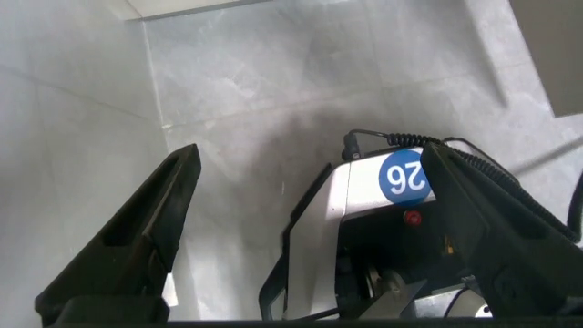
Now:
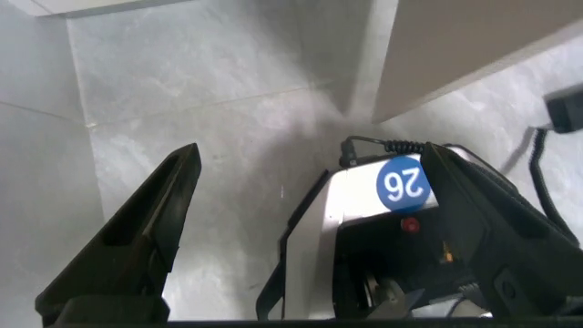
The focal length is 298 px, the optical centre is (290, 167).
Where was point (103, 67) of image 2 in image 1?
[177, 69]
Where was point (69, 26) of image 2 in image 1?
[144, 28]
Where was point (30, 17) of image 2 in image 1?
[119, 21]
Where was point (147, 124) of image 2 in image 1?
[221, 125]
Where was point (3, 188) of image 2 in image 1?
[118, 191]
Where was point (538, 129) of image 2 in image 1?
out of view
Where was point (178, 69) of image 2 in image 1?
[253, 70]
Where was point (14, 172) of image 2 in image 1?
[123, 175]
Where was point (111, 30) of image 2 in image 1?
[185, 31]
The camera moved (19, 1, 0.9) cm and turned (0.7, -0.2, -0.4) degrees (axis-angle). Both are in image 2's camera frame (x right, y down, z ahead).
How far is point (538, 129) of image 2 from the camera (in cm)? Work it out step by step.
In image 1: out of view, so can't triangulate
Estimated depth: about 77.1 cm
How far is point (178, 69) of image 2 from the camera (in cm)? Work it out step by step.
In image 1: (253, 70)
Lens distortion: small
Corrected for the turn = (253, 70) rotated by (-0.7, 0.2, 0.4) degrees = (255, 74)
Parallax in x = 255 - 178 = 77 px
Pixels from centre = 255 - 290 = -35 px
Depth = (focal length * move right - pixels from centre * move ahead) / parallax = (298 * 19 - (-35) * 0.9) / 77 = (5662 - (-31.5)) / 77 = 5693.5 / 77 = 73.9 cm
